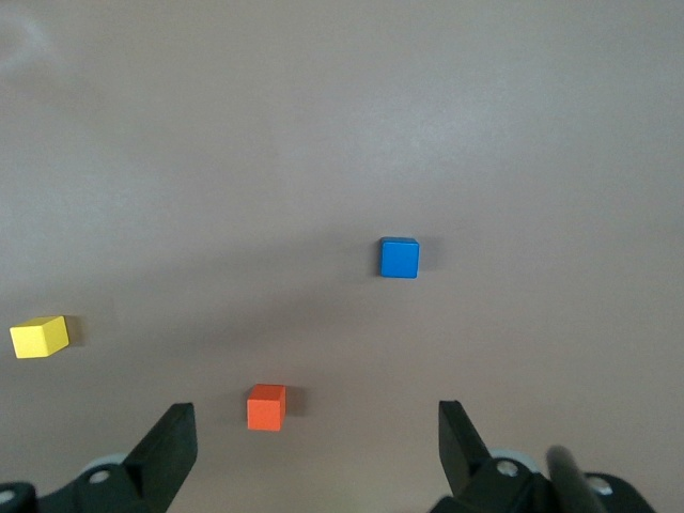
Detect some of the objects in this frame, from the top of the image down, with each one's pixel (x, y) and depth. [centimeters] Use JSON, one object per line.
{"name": "blue cube", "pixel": [399, 255], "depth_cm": 56.2}
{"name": "yellow cube", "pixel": [37, 337], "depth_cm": 60.4}
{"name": "orange cube", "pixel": [266, 403], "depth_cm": 61.2}

